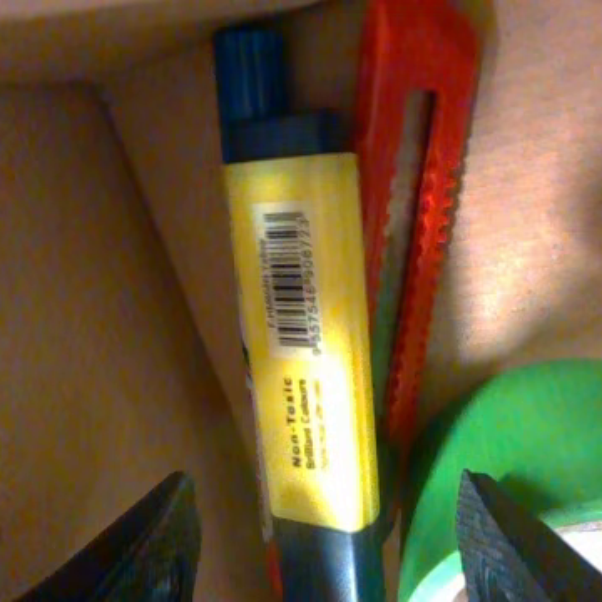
Relative to the TCP, is the red cutter off to the right? True or false? Answer: true
Relative to the TCP, is the green roll off to the right? True or false? Answer: true
In the end effector frame, what up/down move lines me up with the red cutter? Reply in plain English. Answer: In gripper coordinates, the vertical delta from the gripper's pointing axis to the red cutter is 3 inches up.
If the gripper moves 2.5 inches in the direction it points, is it still short of the red cutter, or not? True or false? Answer: false
